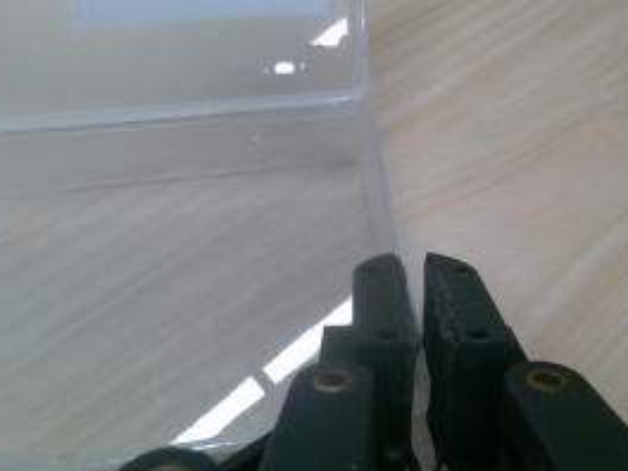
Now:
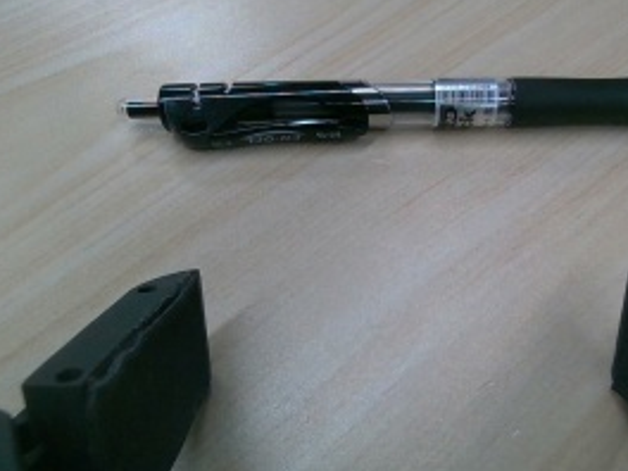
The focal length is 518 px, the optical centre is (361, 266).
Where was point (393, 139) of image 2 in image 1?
out of view
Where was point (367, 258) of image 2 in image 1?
out of view
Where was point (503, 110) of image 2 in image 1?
out of view
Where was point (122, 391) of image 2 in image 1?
on the gripper
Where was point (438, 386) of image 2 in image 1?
out of view
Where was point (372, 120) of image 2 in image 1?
out of view
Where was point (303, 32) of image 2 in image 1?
out of view
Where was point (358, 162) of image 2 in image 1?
out of view
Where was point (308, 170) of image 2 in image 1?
out of view
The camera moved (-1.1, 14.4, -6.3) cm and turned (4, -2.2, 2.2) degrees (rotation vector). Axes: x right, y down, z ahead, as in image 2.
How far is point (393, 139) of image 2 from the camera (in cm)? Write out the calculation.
Match in image 1: out of view, so can't triangulate
Depth ≈ 13.2 cm
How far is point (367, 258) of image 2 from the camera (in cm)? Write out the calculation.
Match in image 1: out of view, so can't triangulate
Depth ≈ 11.5 cm
